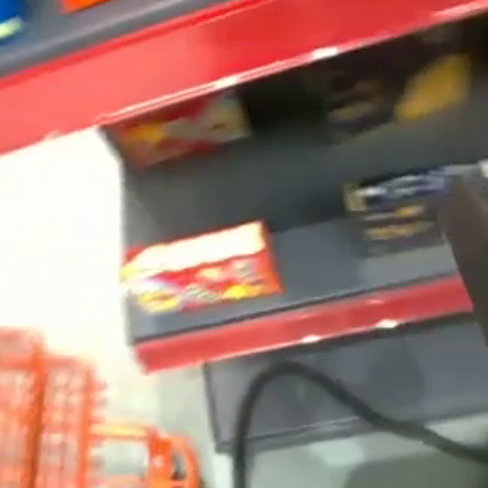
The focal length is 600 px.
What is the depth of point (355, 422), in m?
1.09
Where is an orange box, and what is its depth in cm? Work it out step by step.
Location: (193, 272)
Endpoints: (126, 288), (270, 256)
Size in the image = √((270 - 126)² + (288 - 256)²) = 148 px
True size ≈ 16.8 cm
Distance = focal length × true size / size in the image = 600 × 16.8 / 148 = 68.1 cm
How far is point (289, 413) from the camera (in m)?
1.14
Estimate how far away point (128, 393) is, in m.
1.21
